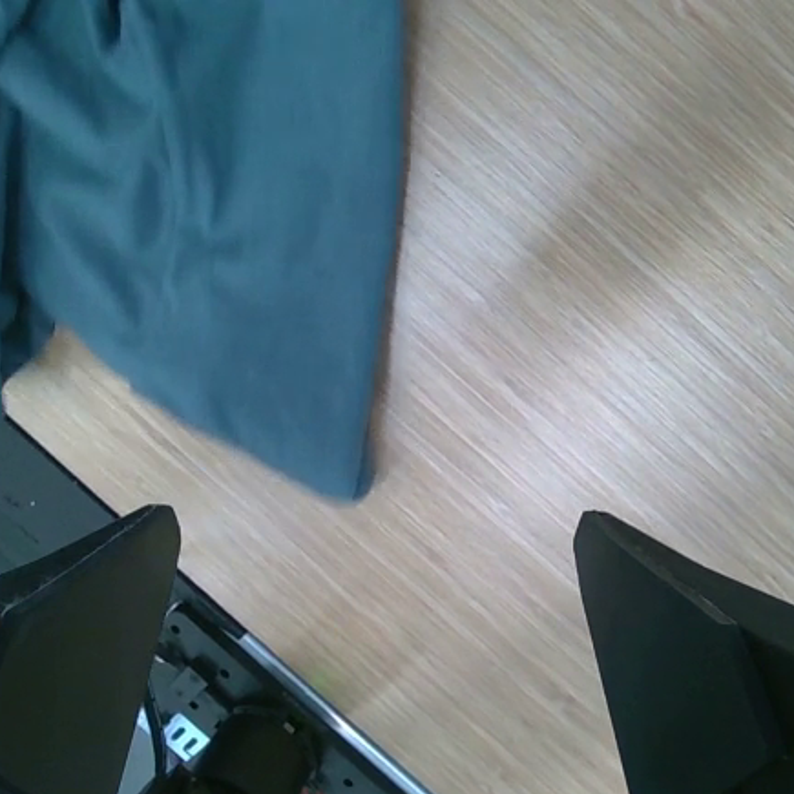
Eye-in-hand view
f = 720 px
Prompt: Which side would I find the blue-grey cloth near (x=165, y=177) on relative to my fingers, left or right?
1. left 2. right
Response: 1. left

